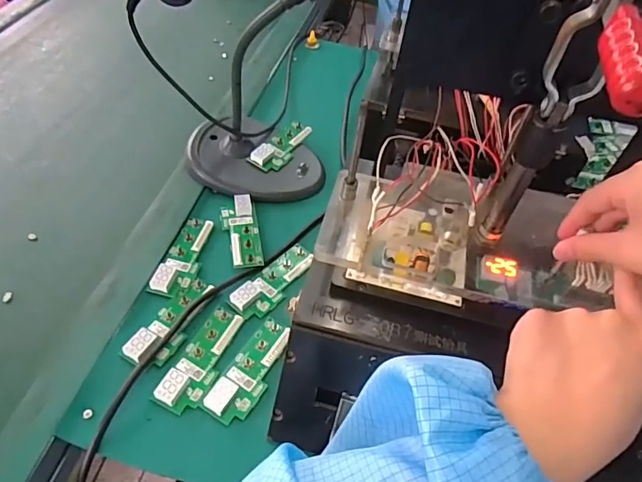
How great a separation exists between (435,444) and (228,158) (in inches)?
16.47

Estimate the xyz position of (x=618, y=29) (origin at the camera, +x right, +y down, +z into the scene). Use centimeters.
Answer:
(13.3, -9.5, 21.7)

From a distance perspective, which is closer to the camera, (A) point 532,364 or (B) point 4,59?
(A) point 532,364

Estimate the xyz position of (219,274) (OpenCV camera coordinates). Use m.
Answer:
(-0.100, 0.033, 0.467)

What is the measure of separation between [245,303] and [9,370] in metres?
0.205

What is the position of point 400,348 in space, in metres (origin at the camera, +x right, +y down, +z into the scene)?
(0.057, 0.077, 0.343)

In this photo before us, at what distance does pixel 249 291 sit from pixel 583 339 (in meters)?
0.285

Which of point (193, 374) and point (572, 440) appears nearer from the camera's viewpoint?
point (572, 440)

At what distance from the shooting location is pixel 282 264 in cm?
48.4

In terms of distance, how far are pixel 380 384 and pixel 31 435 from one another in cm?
26.7

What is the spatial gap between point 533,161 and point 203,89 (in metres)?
0.490

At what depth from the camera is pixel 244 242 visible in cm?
49.1

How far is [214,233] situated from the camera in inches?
19.79

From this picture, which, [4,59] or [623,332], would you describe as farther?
[4,59]

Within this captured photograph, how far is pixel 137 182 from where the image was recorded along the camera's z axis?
1.876 ft

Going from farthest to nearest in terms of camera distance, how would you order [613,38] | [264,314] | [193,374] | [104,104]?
[104,104], [264,314], [193,374], [613,38]

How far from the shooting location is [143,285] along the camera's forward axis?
1.479 feet

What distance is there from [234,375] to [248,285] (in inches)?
3.63

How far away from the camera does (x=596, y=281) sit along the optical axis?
1.112 feet

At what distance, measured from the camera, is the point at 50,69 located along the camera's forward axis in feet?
2.249

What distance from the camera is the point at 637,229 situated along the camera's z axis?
27.7cm

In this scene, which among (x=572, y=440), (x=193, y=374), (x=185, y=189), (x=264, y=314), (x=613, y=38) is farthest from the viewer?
(x=185, y=189)

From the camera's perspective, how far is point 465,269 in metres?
0.379
